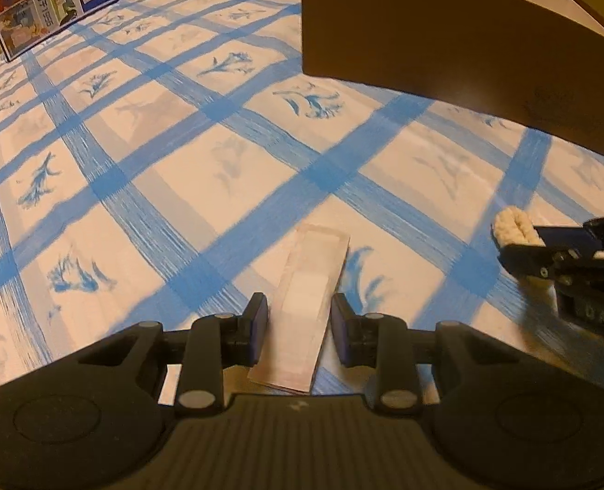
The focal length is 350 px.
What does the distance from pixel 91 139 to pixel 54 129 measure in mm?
67

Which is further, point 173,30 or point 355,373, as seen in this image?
point 173,30

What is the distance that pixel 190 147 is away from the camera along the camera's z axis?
245 mm

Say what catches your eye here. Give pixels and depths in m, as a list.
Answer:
- brown box (448,43): 0.230 m
- flat packet (305,302): 0.164 m

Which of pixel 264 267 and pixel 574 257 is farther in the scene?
pixel 264 267

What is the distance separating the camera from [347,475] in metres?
0.045

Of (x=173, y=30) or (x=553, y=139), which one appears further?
(x=173, y=30)

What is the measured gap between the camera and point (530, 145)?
0.249m

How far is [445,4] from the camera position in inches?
7.96

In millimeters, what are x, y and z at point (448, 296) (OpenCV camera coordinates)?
(82, 30, 181)

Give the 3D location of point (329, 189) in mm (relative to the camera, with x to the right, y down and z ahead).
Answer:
(18, -36, 223)

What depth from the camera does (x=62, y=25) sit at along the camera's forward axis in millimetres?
451

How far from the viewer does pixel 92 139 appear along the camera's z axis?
256mm

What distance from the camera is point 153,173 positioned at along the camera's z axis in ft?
0.759

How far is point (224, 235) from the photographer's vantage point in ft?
0.669

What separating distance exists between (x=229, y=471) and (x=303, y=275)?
0.128 meters

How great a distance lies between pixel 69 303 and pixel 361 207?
0.194 meters

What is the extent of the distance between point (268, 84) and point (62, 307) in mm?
247
